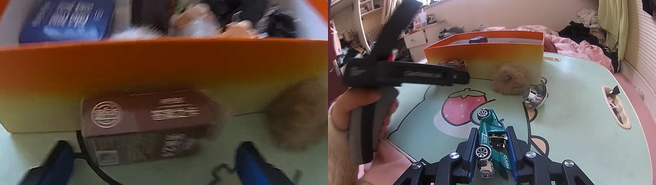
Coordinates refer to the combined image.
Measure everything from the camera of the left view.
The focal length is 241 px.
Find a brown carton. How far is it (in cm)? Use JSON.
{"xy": [142, 128], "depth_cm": 10.1}
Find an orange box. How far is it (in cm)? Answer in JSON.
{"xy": [154, 68], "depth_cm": 10.3}
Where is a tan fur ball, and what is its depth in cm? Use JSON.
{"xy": [303, 115], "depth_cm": 13.1}
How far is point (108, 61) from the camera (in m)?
0.095
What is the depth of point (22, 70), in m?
0.092
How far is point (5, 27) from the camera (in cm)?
13.1
